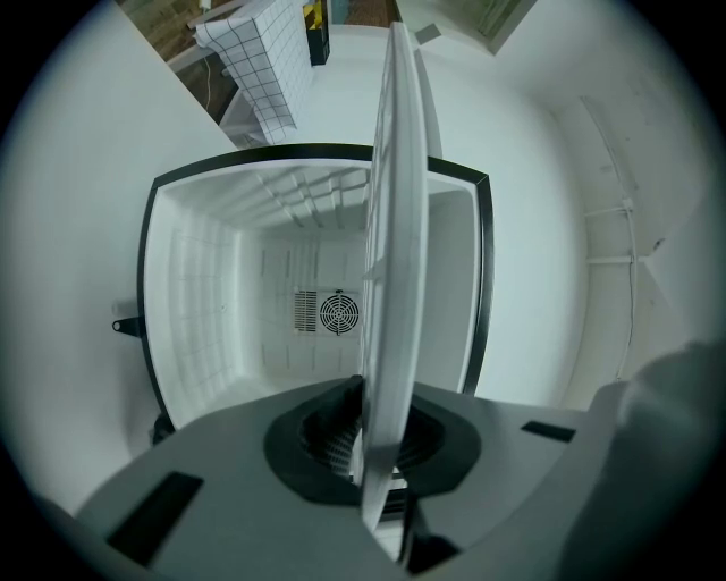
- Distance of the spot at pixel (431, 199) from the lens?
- 197 millimeters
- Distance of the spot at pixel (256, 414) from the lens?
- 57 millimeters
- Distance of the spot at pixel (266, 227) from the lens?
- 325 millimeters
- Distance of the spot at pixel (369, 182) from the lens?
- 176 millimeters
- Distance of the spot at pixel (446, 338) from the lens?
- 204 millimeters
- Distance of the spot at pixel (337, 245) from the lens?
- 360 millimeters
